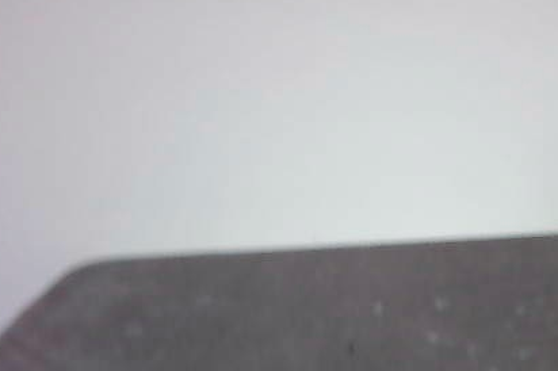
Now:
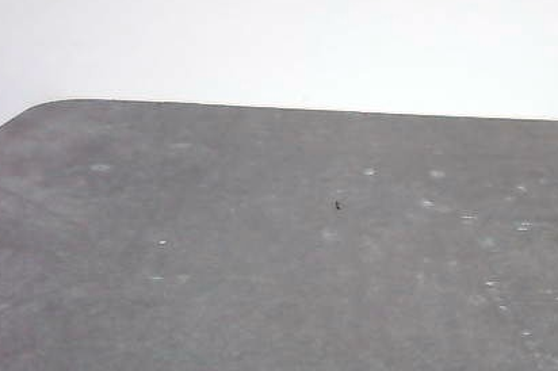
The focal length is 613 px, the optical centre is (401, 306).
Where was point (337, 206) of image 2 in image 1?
[351, 349]
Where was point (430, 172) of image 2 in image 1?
[434, 303]
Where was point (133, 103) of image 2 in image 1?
[160, 258]
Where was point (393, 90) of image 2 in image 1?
[395, 223]
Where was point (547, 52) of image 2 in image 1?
[532, 177]
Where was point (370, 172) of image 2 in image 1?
[379, 309]
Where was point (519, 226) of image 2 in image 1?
[520, 354]
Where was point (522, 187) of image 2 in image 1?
[521, 311]
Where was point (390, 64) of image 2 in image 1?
[390, 201]
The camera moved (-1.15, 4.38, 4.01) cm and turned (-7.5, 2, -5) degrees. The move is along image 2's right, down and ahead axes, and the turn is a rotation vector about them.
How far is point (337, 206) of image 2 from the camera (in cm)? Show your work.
Same point in image 1: (351, 349)
Lens distortion: small
With the camera's turn undone = (351, 349) rotated by (7.5, -2, 5) degrees = (329, 263)
Shift in y = 263 - 206 = 57 px
Pixels from centre = 263 - 306 = -43 px
Depth = (focal length * move down - pixels from centre * move ahead) / shift = (613 * 4.38 - (-43) * 4.01) / 57 = (2684.94 - (-172.43)) / 57 = 2857.37 / 57 = 50.1 cm
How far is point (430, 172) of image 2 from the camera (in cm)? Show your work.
Same point in image 1: (434, 303)
Lens distortion: small
With the camera's turn undone = (434, 303) rotated by (7.5, -2, 5) degrees = (416, 224)
Shift in y = 224 - 172 = 52 px
Pixels from centre = 224 - 306 = -82 px
Depth = (focal length * move down - pixels from centre * move ahead) / shift = (613 * 4.38 - (-82) * 4.01) / 52 = (2684.94 - (-328.82)) / 52 = 3013.76 / 52 = 58.0 cm
